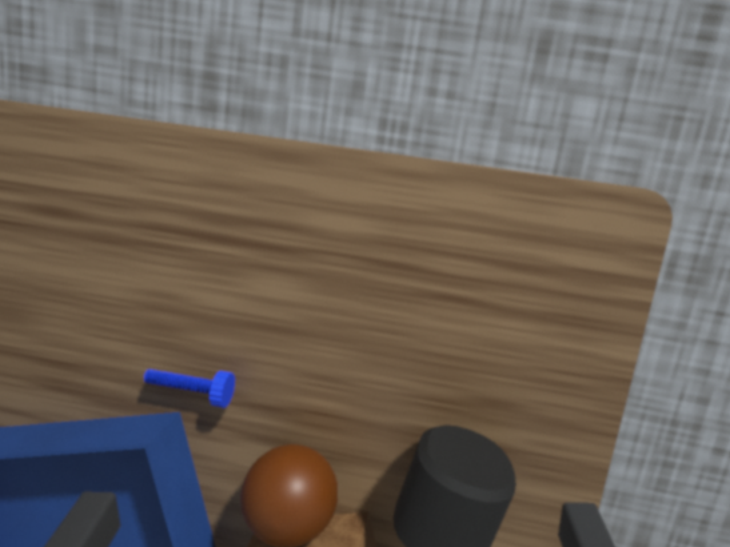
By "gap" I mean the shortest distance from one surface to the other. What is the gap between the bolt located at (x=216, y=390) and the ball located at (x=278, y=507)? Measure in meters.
0.02m
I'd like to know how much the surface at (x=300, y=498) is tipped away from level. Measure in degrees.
43°
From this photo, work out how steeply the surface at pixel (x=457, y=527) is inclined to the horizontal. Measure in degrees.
4°
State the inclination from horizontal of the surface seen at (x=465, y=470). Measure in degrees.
90°
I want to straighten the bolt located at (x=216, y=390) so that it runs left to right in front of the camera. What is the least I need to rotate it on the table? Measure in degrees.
6°
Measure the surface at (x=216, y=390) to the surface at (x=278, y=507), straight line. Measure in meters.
0.04m
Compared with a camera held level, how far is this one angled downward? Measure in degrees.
71°
